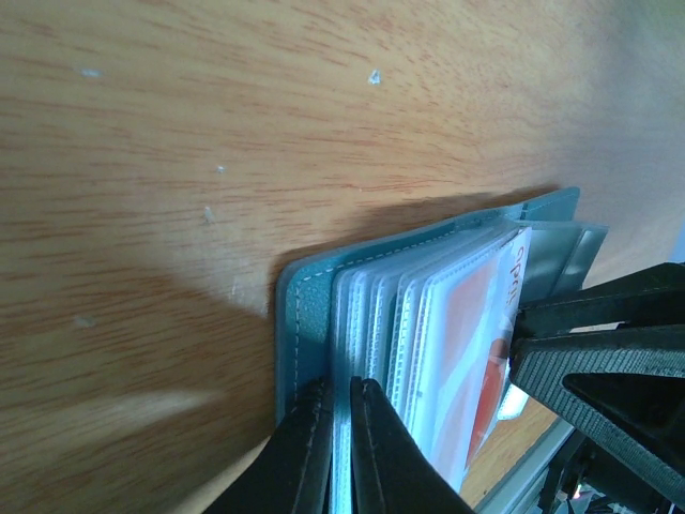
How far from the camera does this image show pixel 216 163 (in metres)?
0.07

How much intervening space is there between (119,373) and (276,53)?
57 mm

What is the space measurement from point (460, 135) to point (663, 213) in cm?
40.7

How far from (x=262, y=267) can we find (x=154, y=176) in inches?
1.03

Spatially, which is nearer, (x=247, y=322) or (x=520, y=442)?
(x=247, y=322)

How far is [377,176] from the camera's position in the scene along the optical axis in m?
0.09

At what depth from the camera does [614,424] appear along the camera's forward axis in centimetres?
13.3

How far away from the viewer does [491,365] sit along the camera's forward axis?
134 millimetres

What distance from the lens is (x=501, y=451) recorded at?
0.779 feet

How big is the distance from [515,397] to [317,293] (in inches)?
4.70

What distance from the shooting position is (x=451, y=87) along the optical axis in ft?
0.34

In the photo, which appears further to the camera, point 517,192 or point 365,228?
point 517,192

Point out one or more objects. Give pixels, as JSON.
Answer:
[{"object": "outer clear sleeves", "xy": [305, 311]}]

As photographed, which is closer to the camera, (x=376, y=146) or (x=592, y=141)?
(x=376, y=146)

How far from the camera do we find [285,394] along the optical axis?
8.7 cm

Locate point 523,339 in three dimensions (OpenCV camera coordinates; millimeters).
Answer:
(61, 29, 139)

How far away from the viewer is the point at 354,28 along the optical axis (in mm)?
77

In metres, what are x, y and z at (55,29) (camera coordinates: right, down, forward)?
(-0.033, -0.026, 0.048)
